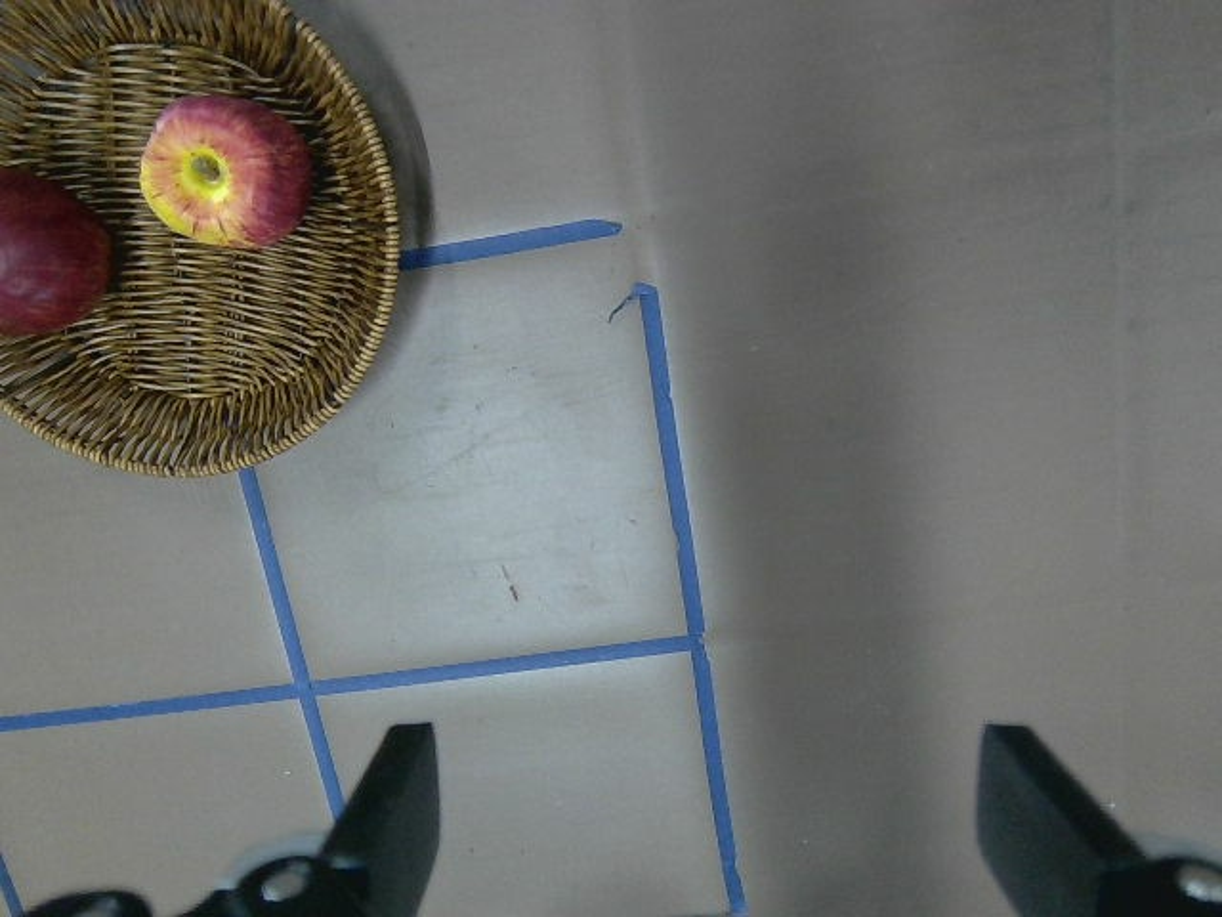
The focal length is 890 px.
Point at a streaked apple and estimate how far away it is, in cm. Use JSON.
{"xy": [226, 161], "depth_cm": 39.3}
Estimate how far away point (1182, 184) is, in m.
0.44
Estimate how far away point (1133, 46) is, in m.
0.42
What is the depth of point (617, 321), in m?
0.47
